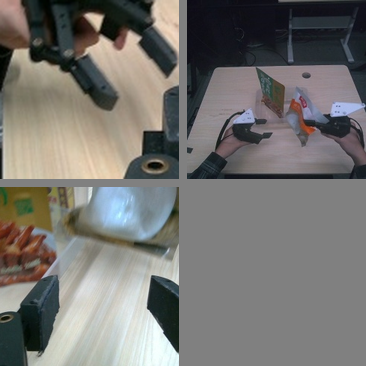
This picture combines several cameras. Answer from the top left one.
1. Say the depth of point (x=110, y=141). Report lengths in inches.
13.6in.
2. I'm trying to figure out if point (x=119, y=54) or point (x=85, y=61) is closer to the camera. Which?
Point (x=85, y=61).
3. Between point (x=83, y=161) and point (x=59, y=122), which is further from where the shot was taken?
Point (x=59, y=122).
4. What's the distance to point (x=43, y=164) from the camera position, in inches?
13.5in.
